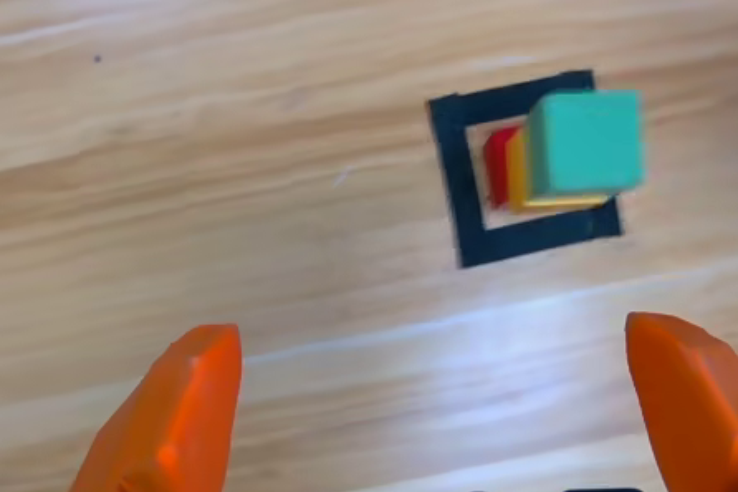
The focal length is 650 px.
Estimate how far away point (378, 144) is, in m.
0.390
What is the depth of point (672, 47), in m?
0.390
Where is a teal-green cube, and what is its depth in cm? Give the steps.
Location: (583, 135)
Opposite edges: (528, 145), (641, 141)
Apparent size = sqrt((641 - 528)^2 + (145 - 141)^2) = 113 px
Actual size: about 4.7 cm
Distance from the camera = focal length * actual size / apparent size = 650 * 4.7 / 113 = 27.0 cm
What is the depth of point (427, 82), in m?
0.389
